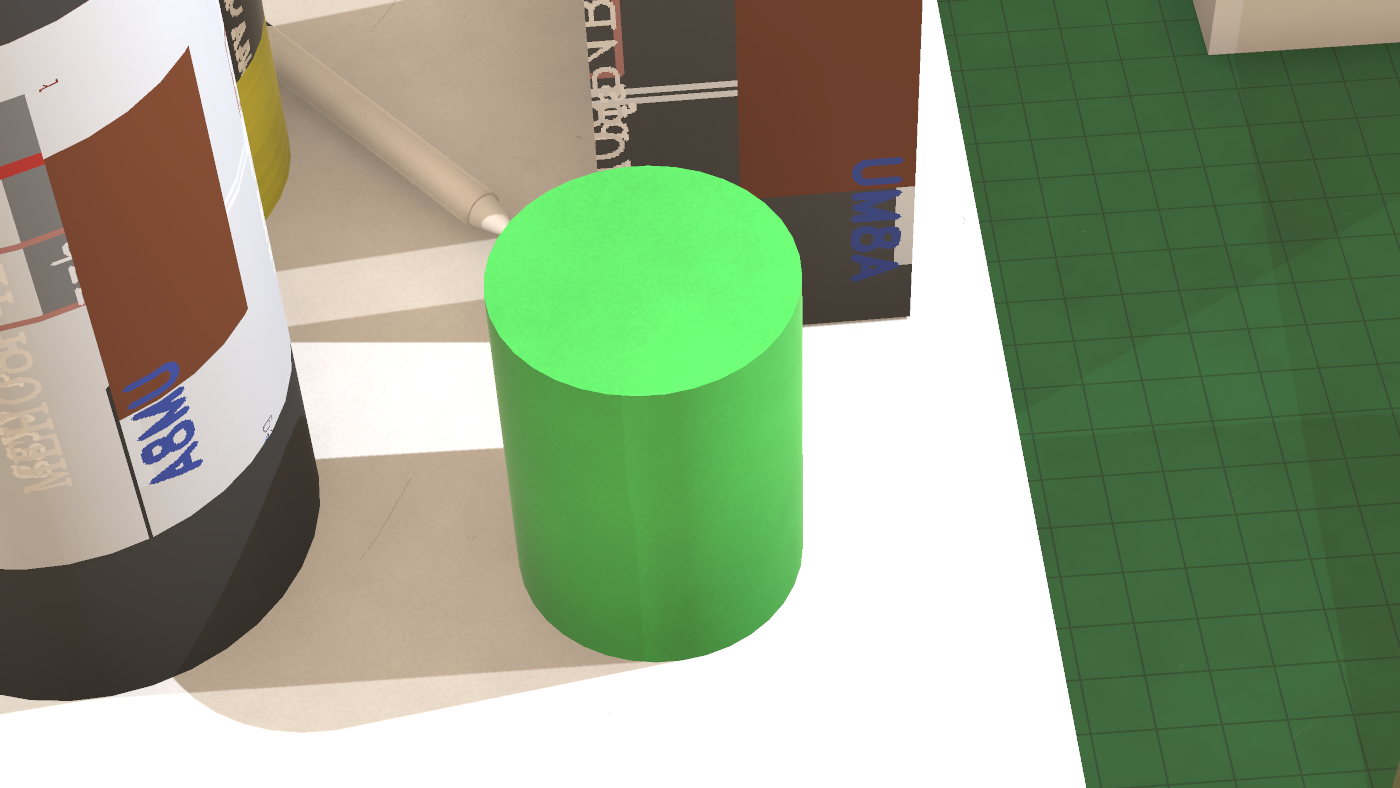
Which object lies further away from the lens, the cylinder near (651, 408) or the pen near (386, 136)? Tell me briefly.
The pen is further away.
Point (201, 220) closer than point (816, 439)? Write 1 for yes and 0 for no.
1
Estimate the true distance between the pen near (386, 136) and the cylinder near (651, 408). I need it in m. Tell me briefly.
roughly 0.162 metres
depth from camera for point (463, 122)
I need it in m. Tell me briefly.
Close to 0.608 metres.
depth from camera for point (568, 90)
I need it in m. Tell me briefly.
It's roughly 0.614 metres from the lens.
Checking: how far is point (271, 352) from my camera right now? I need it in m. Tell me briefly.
Looks like 0.489 metres.
